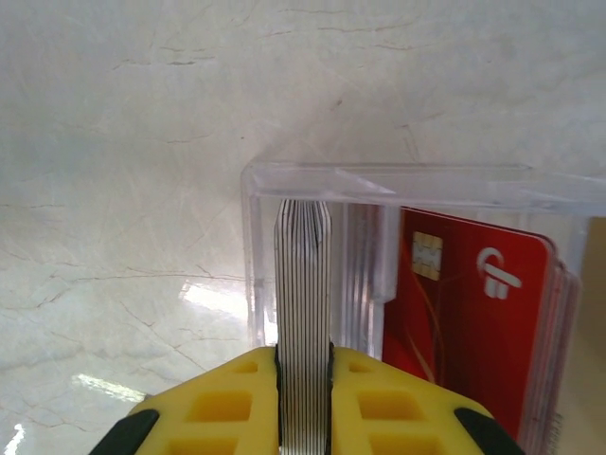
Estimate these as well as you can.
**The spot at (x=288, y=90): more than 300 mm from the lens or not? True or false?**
false

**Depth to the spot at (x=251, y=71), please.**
about 127 mm

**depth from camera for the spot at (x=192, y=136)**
about 136 mm

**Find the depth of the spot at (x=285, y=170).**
about 133 mm

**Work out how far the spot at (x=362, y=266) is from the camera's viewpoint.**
about 135 mm

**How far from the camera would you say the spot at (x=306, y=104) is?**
about 126 mm

